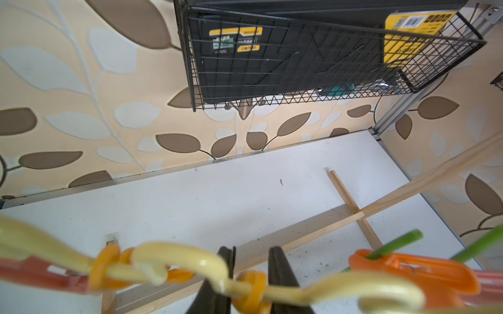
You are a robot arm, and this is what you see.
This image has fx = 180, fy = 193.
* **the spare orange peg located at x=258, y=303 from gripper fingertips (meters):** 0.028
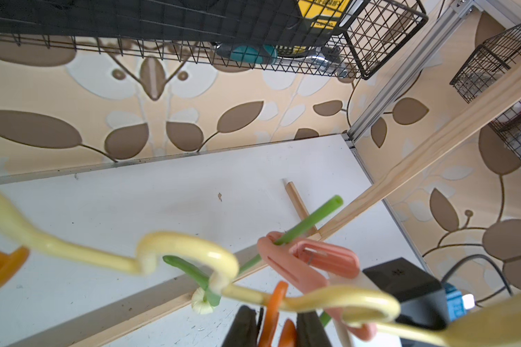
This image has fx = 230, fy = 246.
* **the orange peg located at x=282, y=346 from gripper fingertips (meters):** 0.022
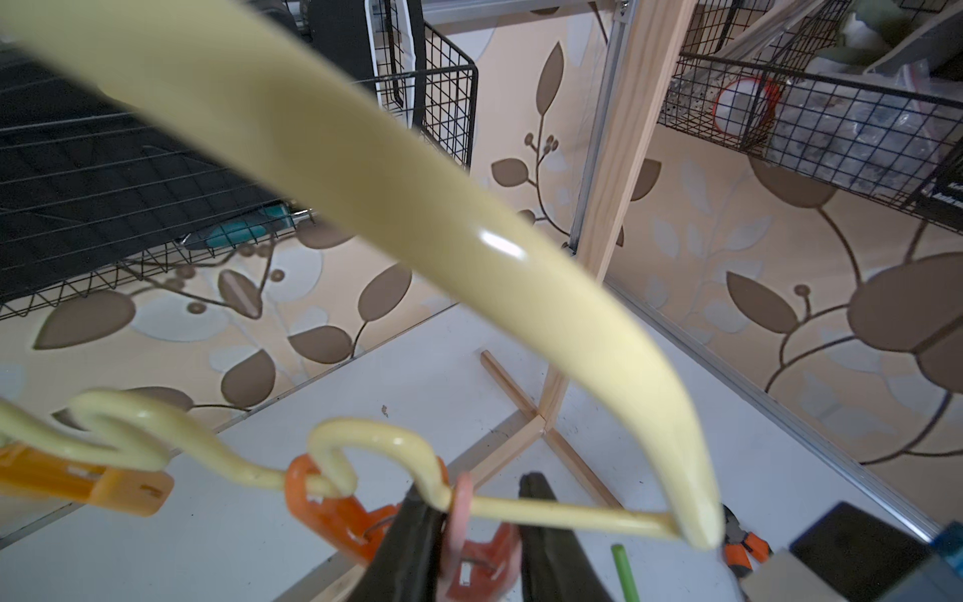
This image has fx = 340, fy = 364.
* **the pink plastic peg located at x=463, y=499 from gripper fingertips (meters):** 0.019
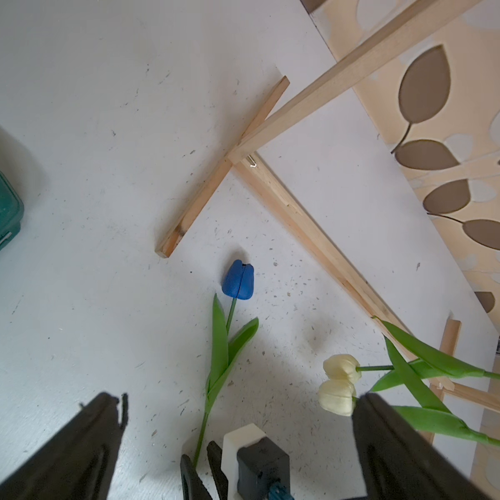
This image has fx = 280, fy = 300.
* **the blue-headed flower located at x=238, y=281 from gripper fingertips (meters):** 0.218
